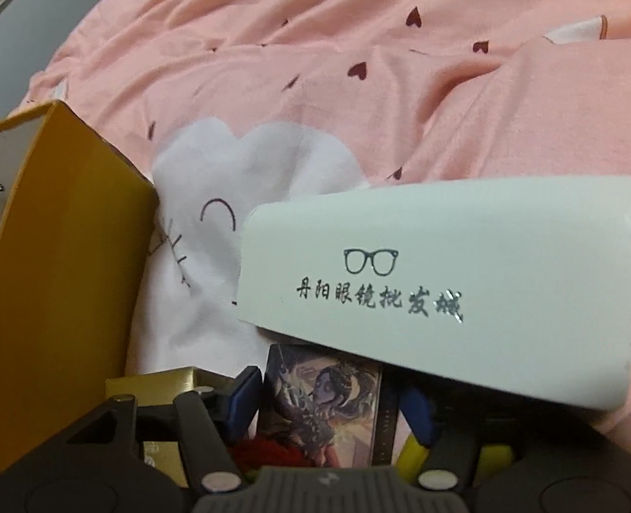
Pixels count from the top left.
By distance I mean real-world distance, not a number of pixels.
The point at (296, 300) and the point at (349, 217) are 36 mm apart.
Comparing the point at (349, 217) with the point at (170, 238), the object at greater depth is the point at (170, 238).
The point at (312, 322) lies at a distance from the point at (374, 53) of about 145 mm.
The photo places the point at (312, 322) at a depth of 124 mm.
